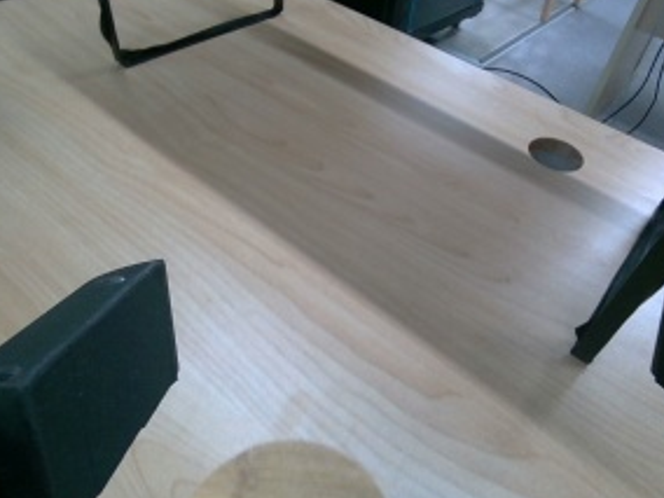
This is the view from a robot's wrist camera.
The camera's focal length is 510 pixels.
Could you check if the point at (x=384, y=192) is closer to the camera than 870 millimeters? yes
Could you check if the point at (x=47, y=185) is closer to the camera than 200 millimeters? no
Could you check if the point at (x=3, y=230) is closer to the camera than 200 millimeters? no
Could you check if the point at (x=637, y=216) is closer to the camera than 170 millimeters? no
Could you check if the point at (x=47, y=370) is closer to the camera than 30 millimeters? no
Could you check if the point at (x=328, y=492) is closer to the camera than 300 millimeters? yes
